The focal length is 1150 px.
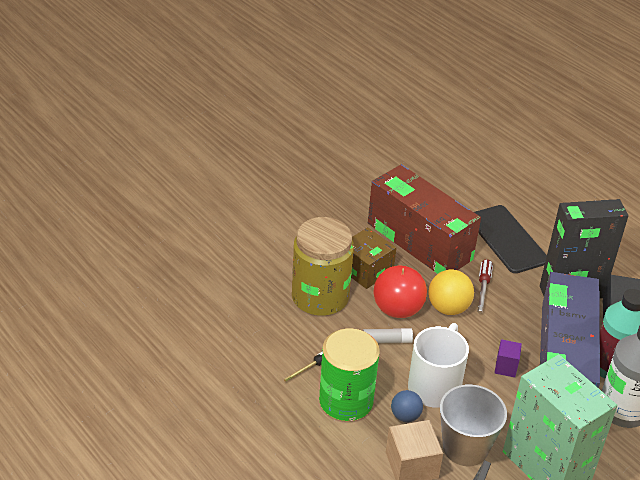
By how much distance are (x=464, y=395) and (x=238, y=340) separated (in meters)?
0.341

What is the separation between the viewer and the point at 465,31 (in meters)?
2.284

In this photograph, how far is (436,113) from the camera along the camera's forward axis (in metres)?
2.071

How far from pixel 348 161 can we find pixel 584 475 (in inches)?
28.41

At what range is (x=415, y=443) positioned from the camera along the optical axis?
1446 millimetres

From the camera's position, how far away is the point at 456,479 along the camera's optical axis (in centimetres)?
147.4

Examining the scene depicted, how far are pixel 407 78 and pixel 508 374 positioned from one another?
74.1cm

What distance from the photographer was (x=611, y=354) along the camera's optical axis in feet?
5.190

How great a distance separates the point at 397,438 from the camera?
4.757 feet

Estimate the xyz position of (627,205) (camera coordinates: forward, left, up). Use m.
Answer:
(1.902, -0.511, 0.057)

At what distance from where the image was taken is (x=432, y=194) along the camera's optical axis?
1760 mm

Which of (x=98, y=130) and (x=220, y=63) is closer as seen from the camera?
(x=98, y=130)

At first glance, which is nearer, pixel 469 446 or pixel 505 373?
pixel 469 446

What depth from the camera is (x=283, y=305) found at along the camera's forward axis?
5.553 feet

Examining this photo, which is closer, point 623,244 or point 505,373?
point 505,373

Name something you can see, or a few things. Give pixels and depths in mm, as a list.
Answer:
- box [572, 323]: 1598 mm

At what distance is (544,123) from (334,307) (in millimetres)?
631

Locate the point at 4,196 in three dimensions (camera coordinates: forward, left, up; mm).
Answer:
(1846, 508, 70)
